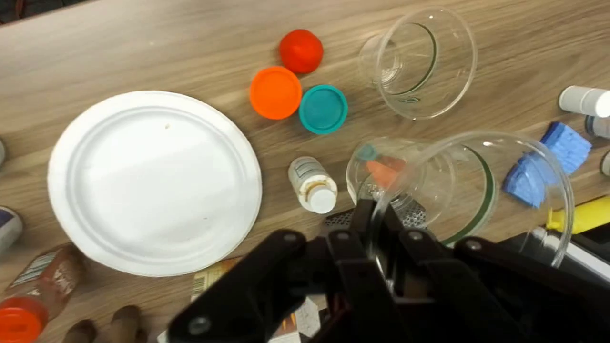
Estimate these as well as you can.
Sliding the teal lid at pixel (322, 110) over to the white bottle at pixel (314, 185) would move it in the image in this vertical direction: down.
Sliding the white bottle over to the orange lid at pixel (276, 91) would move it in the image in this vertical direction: up.
